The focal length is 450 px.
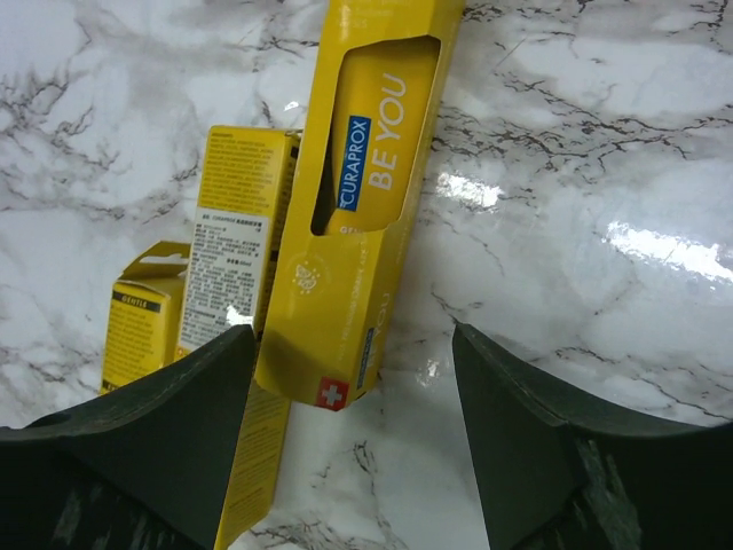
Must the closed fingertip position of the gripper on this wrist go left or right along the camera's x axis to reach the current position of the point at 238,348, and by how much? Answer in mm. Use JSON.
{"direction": "left", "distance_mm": 32}

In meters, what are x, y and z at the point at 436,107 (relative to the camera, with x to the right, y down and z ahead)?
(0.025, -0.063, 0.165)

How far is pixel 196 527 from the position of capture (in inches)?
3.91

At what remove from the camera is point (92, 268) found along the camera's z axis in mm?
237

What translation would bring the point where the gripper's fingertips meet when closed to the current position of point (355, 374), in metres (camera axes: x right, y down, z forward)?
(0.001, 0.012, 0.001)

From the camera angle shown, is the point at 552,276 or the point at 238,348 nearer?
the point at 238,348

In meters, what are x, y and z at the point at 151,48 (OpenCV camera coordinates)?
(-0.108, -0.113, 0.221)

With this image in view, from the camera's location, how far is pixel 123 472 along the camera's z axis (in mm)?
71

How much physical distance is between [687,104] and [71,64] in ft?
0.943

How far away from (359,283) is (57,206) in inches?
7.96

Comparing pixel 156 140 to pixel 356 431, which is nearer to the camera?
pixel 356 431

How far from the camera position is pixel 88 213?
238mm

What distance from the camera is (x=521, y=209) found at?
0.161 m

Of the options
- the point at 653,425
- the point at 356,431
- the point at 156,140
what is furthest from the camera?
the point at 156,140

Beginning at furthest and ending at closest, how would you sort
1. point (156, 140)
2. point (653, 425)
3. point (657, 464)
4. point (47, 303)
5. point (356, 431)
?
point (47, 303) > point (156, 140) > point (356, 431) > point (653, 425) > point (657, 464)

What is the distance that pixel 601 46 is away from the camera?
0.494ft

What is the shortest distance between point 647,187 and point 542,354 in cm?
6.6

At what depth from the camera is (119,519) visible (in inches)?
2.79

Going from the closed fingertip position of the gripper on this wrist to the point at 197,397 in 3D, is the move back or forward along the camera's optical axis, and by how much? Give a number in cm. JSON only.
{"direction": "back", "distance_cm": 4.8}

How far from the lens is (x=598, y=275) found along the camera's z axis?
15.2 centimetres

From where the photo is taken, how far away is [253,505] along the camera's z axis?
7.15 inches

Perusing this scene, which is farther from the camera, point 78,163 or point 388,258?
point 78,163

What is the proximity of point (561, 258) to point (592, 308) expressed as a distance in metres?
0.020

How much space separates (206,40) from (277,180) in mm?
102

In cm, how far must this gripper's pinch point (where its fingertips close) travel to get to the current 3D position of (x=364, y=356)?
1.1

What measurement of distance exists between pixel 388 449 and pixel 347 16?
0.157 metres

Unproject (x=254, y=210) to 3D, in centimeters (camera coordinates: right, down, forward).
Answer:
(-4.1, -2.4, 16.0)
